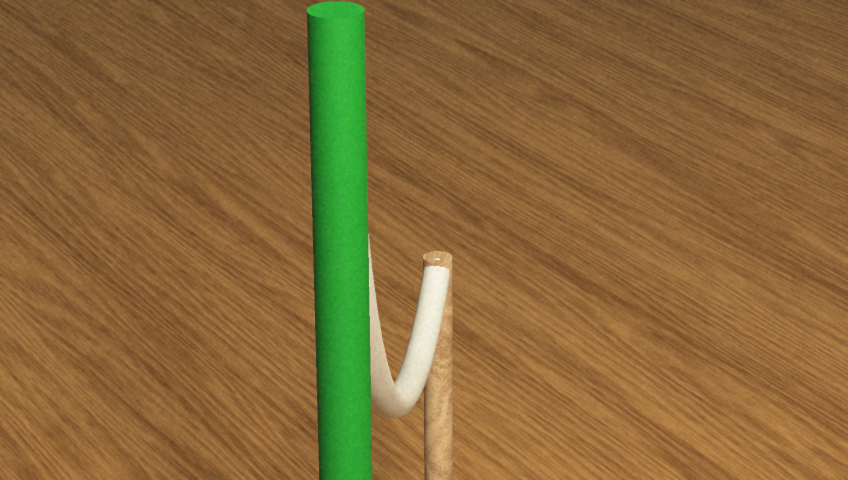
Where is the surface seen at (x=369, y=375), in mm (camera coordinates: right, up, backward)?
(-19, -47, -832)

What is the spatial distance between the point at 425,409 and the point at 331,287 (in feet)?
0.955

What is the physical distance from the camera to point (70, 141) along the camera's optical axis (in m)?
1.739

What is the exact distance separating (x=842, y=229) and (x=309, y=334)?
0.376 meters

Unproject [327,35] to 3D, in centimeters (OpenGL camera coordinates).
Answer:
(-3.1, 6.6, -77.7)

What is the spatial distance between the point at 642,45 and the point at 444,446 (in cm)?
88.6

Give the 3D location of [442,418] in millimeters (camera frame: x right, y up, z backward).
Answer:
(8, -81, -1093)

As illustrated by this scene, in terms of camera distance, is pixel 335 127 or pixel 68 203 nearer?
pixel 335 127

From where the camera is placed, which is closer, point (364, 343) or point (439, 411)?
point (364, 343)

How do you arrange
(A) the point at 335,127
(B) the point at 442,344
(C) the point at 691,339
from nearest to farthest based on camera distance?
(A) the point at 335,127
(B) the point at 442,344
(C) the point at 691,339

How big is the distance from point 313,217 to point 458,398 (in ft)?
1.836

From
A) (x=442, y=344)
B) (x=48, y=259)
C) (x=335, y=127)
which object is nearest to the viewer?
(x=335, y=127)

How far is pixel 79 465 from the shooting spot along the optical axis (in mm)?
1286

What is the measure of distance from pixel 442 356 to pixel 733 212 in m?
0.567

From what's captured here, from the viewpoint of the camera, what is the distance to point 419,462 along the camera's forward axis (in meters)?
1.287

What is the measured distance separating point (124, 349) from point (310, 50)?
66.1 cm

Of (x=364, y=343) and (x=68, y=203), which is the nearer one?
(x=364, y=343)

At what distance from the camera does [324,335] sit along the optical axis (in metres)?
0.820

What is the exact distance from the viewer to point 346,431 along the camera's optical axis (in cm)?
83.2

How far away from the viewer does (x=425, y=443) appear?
3.614 ft

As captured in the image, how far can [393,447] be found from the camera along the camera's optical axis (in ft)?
4.275

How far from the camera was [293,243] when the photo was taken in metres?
1.563

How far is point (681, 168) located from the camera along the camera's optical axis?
66.22 inches
